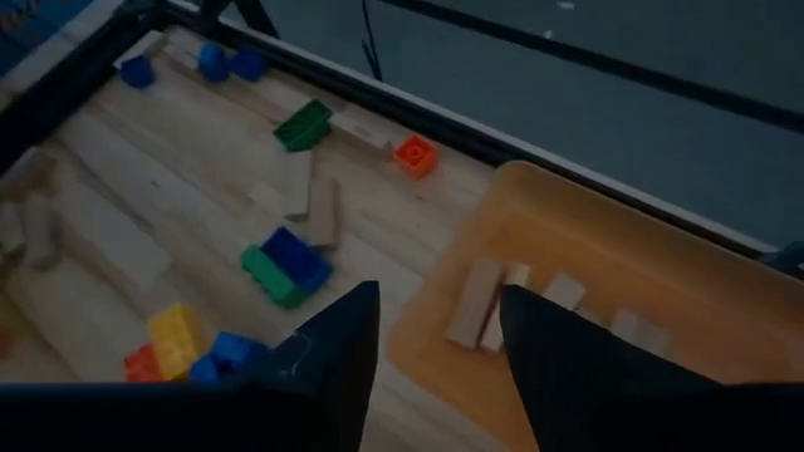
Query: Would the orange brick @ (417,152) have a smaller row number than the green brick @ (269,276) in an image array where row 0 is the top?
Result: yes
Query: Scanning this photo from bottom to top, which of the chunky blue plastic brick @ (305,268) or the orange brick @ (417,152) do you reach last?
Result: the orange brick
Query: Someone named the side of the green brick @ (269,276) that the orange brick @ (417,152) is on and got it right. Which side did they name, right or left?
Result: right
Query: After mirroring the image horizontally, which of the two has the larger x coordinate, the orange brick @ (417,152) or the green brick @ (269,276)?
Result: the green brick
